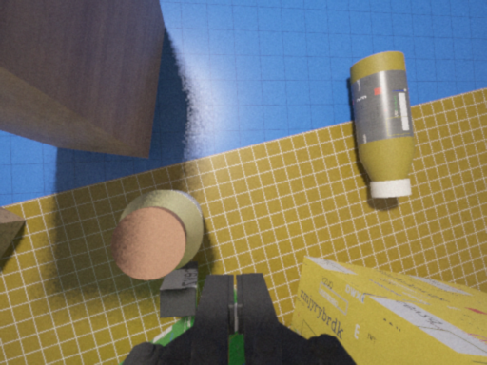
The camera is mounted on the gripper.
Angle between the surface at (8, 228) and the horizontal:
90°
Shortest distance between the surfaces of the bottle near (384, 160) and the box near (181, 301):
0.16 m
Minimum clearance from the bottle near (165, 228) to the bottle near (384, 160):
0.14 m
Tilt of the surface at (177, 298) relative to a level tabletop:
0°
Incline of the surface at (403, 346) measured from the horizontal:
90°
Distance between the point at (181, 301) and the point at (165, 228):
0.07 m
